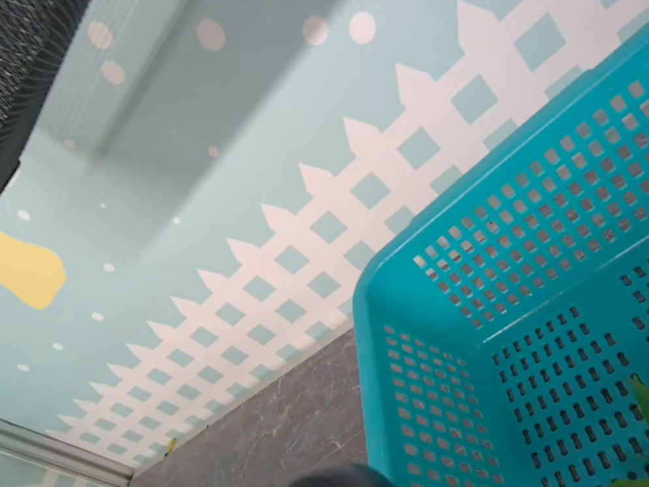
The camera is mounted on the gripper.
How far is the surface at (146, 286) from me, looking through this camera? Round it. 53 centimeters
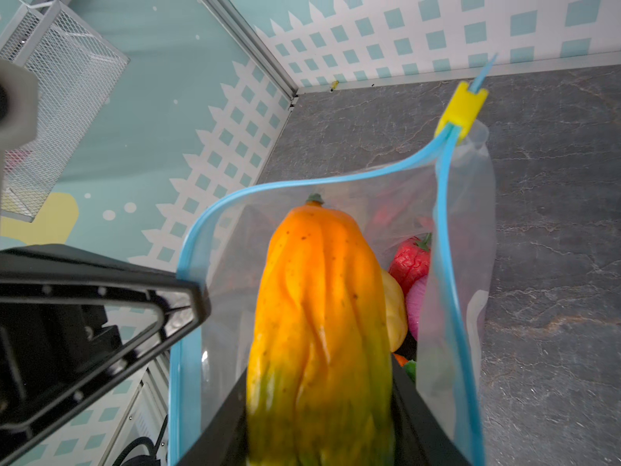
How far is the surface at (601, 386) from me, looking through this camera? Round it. 23 centimeters
